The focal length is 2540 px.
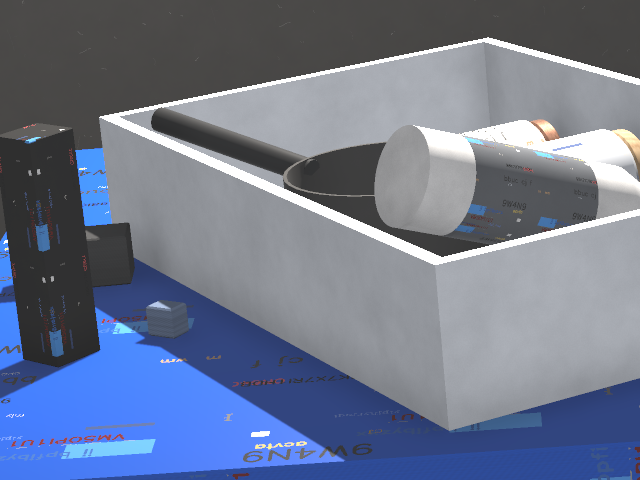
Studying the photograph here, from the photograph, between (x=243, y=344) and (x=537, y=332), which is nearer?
(x=537, y=332)

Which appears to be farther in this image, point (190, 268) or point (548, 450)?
point (190, 268)

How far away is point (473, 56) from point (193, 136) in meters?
0.34

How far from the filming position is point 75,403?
1.88 meters

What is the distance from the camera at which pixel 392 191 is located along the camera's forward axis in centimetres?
186.6

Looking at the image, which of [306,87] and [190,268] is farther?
[306,87]

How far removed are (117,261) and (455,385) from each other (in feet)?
1.61

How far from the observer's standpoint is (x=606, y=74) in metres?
2.21

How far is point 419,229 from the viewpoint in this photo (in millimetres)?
1855

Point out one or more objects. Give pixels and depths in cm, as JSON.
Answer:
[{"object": "block", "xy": [167, 319], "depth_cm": 200.1}]

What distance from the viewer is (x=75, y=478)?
1.73 meters

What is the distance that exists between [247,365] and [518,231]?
0.758ft

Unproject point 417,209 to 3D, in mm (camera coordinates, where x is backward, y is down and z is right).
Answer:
(-1831, -22, 70)

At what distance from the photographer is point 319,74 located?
2321mm

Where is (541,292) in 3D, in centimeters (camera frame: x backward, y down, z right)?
(-176.5, 3.6, 15.4)

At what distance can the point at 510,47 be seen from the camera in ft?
7.73

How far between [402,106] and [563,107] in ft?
0.53

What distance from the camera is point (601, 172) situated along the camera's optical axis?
6.279 feet
